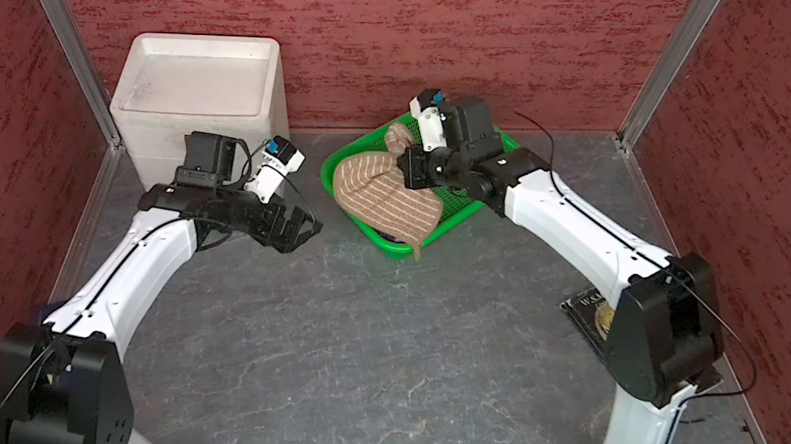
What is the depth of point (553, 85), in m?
1.17
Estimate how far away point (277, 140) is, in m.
0.76
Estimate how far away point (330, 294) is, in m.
0.98
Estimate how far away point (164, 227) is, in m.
0.57
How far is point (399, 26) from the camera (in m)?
1.05
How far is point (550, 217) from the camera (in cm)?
59.0
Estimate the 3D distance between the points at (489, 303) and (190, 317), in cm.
53.2
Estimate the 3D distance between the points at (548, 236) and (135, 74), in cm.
77.0
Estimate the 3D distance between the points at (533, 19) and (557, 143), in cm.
31.6
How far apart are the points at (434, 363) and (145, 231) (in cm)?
55.2
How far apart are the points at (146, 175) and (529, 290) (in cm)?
74.5
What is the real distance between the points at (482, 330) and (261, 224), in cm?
44.2
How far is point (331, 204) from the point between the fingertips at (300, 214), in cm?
7.6
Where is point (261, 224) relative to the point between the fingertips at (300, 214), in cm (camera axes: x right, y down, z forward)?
-4.8, 0.9, -8.9
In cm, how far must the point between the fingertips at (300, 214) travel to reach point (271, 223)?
10.8
